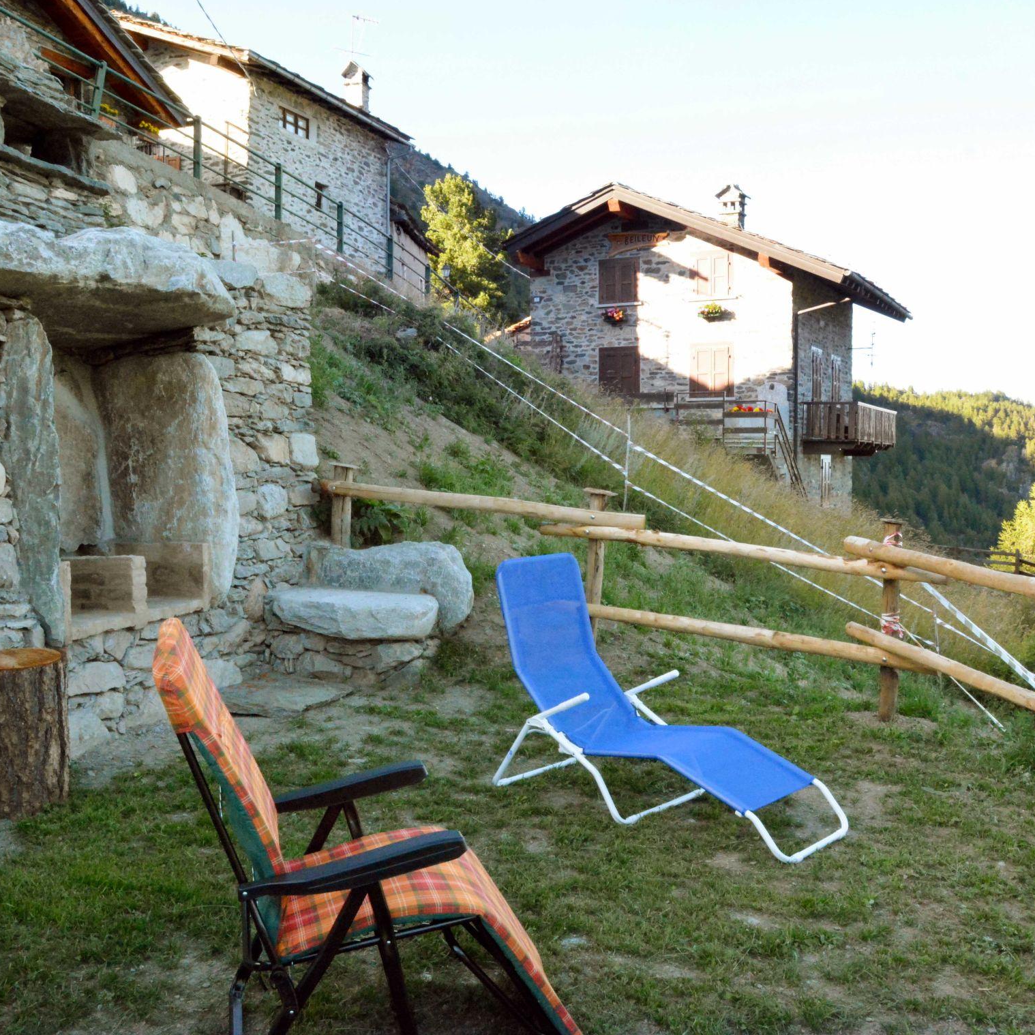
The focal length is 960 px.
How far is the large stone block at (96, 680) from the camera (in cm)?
440.6
